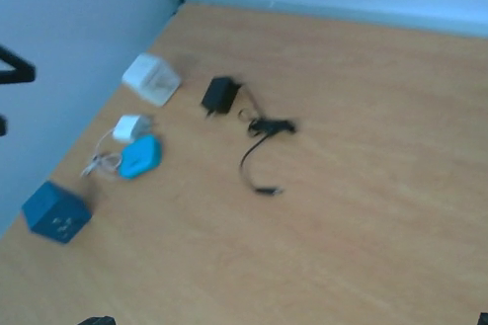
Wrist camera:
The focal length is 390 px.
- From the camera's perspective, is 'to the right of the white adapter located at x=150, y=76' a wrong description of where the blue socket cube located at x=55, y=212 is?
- yes
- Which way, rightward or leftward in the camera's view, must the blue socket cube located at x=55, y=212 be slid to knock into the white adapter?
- rightward
